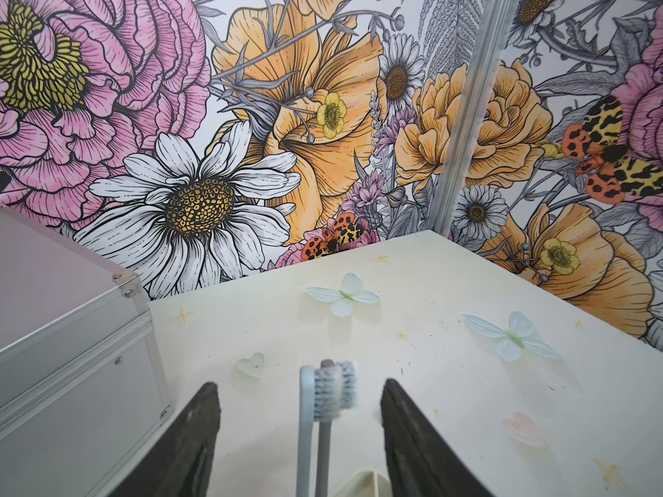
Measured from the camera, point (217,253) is 45.3 cm away.
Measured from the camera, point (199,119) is 35.5 cm away.
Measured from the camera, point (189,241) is 41.7 cm away.
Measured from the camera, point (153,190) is 35.8 cm away.
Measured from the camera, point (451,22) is 52.4 cm away.
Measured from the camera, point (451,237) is 75.3 cm away.
